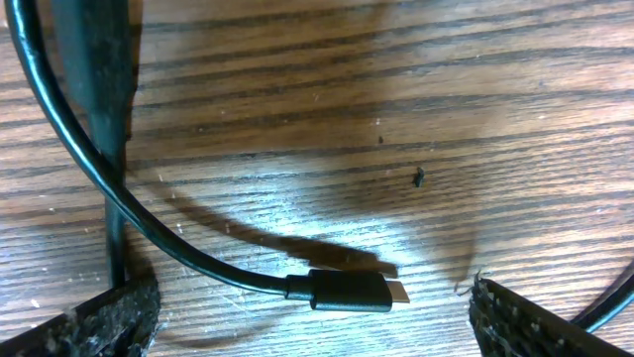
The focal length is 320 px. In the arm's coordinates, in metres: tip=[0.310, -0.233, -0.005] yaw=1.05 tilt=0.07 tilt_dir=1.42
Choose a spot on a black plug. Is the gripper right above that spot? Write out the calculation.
Black plug: pixel (346, 291)
Going straight down, the gripper lands at: (315, 293)
Offset right in the picture ≈ 0.008 m
Offset up in the picture ≈ 0.004 m
Picture right, in the arm's axes = (cos(yaw), sin(yaw)) = (cos(1.05), sin(1.05)) = (0.498, 0.867)
Picture up, in the arm's axes = (-sin(yaw), cos(yaw)) = (-0.867, 0.498)
Move = offset right × picture right + offset up × picture up = 0.008 × (0.498, 0.867) + 0.004 × (-0.867, 0.498) = (0.001, 0.009) m
Goal = tip + move = (0.310, -0.233) + (0.001, 0.009) = (0.311, -0.224) m
Length of the move = √(0.001² + 0.009²) = 0.009 m
Lined up (within 0.02 m)? 0.009 < 0.02, so yes
